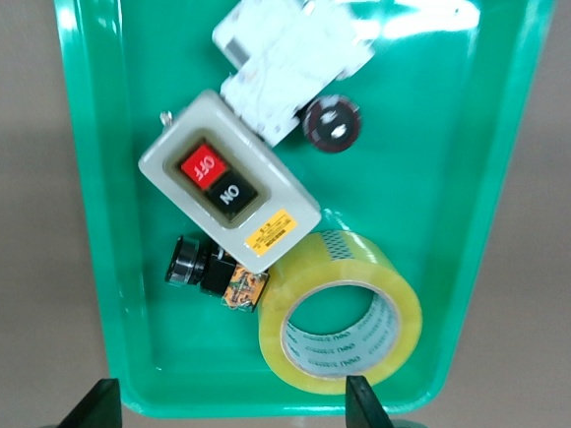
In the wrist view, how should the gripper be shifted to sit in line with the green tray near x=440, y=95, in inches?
5.0 inches right / 5.8 inches up.

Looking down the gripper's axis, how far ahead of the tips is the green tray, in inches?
Around 3.6 inches.

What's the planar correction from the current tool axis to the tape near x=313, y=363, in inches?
2.0 inches right / 1.6 inches down.

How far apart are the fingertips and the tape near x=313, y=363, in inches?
Around 5.2 inches.

